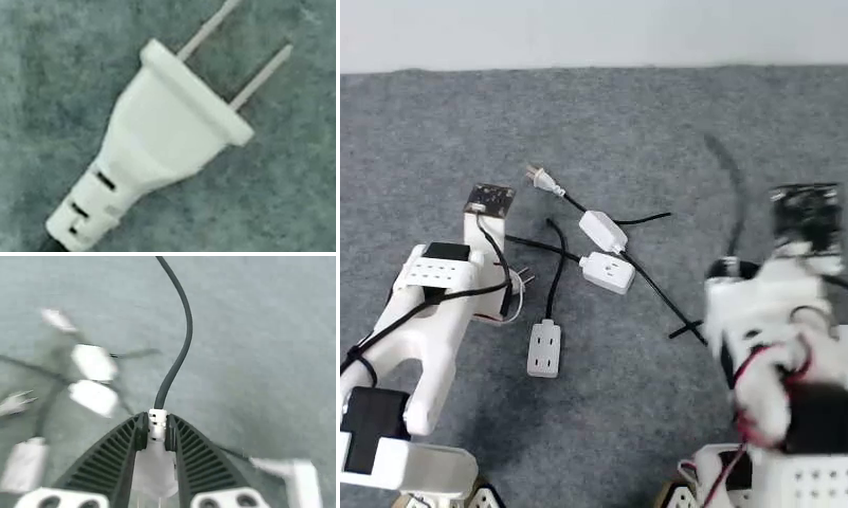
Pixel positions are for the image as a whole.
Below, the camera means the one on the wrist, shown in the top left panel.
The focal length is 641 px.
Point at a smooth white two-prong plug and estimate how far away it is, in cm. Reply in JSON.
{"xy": [160, 134], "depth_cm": 11.0}
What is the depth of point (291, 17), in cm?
11.8
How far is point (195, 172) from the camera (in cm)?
12.5
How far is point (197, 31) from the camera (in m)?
0.119
